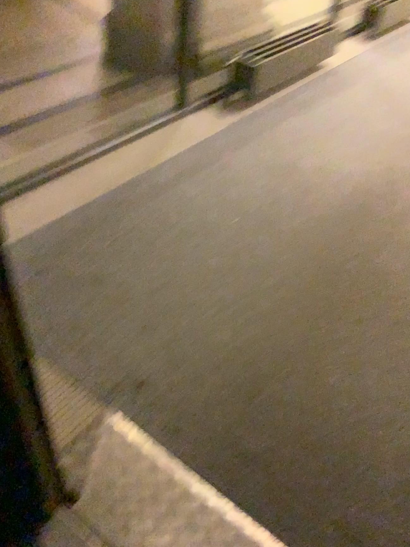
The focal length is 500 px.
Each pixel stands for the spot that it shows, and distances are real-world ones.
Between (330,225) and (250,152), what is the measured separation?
776 millimetres

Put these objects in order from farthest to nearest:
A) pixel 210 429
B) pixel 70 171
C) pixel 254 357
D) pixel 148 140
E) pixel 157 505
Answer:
pixel 148 140 > pixel 70 171 > pixel 254 357 > pixel 210 429 > pixel 157 505

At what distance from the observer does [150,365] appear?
5.80 ft

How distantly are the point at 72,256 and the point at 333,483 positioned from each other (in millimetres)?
1362

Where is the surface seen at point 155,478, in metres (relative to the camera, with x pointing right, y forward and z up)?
(-0.14, 1.44, -0.59)

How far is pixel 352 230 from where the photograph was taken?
8.14ft

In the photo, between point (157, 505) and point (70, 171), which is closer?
point (157, 505)

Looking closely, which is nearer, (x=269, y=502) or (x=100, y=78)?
(x=269, y=502)

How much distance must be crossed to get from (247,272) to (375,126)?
6.18ft

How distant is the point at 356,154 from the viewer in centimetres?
309

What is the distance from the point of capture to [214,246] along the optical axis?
7.53 ft

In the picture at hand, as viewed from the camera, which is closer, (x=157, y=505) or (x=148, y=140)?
(x=157, y=505)

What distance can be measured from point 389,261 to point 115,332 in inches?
51.5

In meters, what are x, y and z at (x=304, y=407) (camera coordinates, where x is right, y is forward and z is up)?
(0.34, 1.68, -0.45)

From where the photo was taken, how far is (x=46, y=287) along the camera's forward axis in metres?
2.01

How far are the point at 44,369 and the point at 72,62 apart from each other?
9.83 feet

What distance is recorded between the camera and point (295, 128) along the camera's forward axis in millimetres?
3282

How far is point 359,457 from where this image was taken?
156cm

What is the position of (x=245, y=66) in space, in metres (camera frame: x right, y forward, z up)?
(0.27, 3.34, 1.37)

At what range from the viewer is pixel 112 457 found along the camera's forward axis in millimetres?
1475

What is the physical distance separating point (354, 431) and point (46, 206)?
5.57 ft

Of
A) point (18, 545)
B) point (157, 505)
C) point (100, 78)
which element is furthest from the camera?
point (100, 78)

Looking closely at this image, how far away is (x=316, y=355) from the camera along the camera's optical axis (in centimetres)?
186
